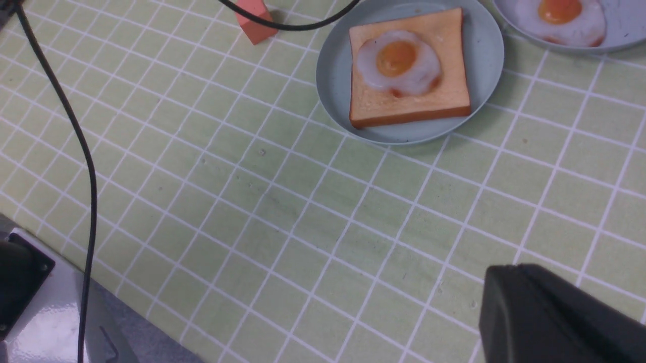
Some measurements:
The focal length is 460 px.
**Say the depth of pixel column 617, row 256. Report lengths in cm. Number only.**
35.9

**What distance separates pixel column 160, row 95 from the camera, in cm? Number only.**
56.1

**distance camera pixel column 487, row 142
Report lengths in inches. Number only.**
16.6

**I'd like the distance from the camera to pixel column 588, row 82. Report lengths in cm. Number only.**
41.5

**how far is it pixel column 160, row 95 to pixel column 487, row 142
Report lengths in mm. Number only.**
386

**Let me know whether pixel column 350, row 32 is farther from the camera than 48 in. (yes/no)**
No.

